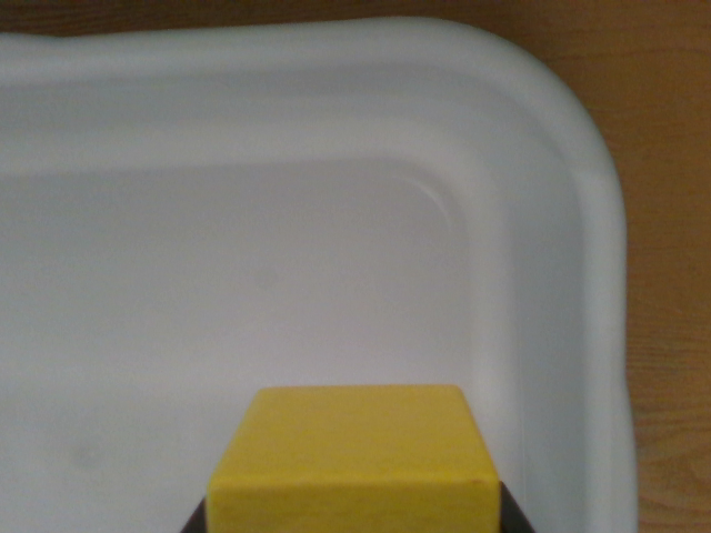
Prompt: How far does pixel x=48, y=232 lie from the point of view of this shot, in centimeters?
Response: 40.5

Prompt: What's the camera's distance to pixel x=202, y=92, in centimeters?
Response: 38.7

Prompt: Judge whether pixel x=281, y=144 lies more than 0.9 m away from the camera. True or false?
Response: False.

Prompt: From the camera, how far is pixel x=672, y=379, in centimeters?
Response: 40.9

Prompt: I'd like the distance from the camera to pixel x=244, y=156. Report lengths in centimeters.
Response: 39.3

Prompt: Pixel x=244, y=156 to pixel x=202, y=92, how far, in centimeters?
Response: 4.2

